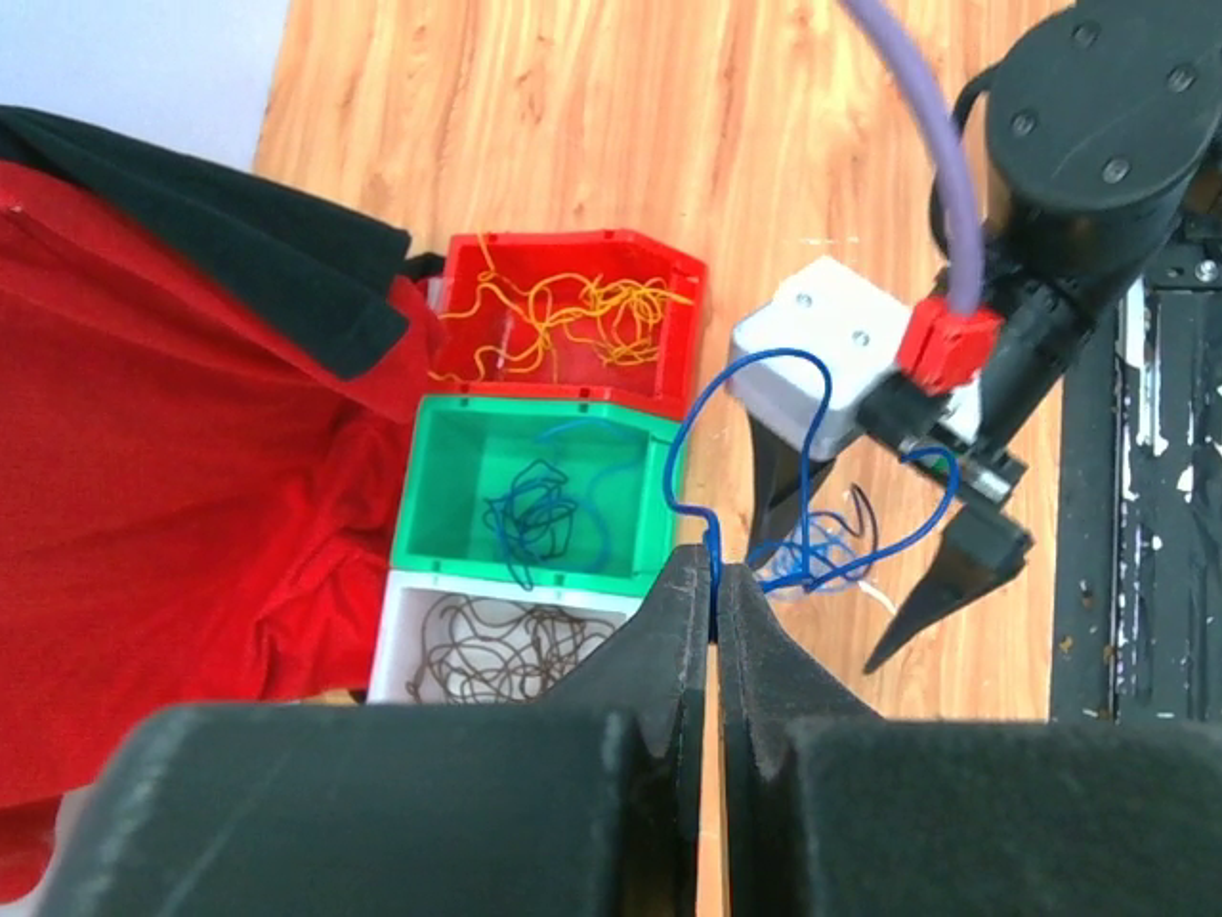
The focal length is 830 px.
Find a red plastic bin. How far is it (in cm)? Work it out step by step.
Position in the image: (615, 253)
Edge pixels: (440, 300), (700, 332)
Apparent size = √((700 - 440)² + (332 - 300)²) = 262 px
Actual size ≈ 18.7 cm
Distance = focal length × actual size / apparent size = 830 × 18.7 / 262 = 59.2 cm
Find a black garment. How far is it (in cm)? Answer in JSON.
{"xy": [300, 256], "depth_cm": 36.0}
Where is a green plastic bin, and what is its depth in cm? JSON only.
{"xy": [485, 438], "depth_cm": 63.7}
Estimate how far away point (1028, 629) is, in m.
0.525
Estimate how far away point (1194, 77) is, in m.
0.208
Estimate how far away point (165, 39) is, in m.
0.666
